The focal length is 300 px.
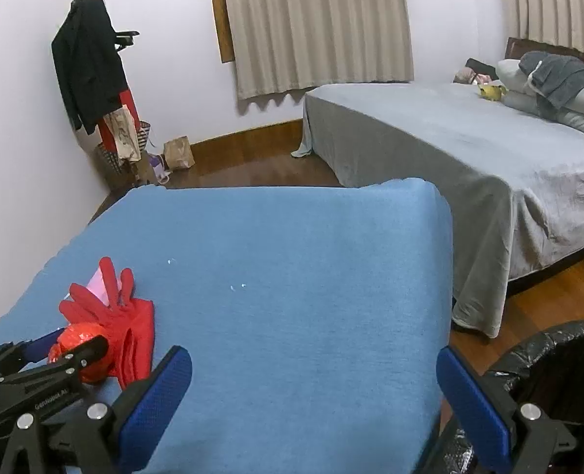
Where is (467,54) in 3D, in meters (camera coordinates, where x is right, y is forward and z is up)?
(1.732, 2.261, 1.952)

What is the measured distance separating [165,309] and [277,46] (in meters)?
2.35

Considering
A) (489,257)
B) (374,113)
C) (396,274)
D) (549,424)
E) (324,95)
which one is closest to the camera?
(549,424)

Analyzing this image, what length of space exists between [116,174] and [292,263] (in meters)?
1.88

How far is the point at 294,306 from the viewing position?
0.25 metres

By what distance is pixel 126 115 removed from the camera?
1.45 meters

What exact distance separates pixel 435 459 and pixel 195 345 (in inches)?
7.72

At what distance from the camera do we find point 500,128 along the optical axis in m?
0.81

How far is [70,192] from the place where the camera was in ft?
4.22

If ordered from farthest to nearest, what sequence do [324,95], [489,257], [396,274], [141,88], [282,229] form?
1. [141,88]
2. [324,95]
3. [489,257]
4. [282,229]
5. [396,274]

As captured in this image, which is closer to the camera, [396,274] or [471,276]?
[396,274]

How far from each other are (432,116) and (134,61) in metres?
2.21

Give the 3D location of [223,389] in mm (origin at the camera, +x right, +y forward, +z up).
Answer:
(-51, 189, -107)

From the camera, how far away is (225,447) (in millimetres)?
152

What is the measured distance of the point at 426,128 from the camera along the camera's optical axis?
85.2 cm

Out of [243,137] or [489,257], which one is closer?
[489,257]

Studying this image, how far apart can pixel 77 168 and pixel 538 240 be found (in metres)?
2.10

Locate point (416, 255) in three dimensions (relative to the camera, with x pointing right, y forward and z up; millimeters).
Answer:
(124, 279, -17)

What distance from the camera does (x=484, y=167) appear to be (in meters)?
0.59

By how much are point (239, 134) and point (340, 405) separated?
96.23 inches

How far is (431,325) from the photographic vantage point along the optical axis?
212 mm

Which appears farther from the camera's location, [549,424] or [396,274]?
[396,274]

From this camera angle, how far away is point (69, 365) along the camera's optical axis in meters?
0.15
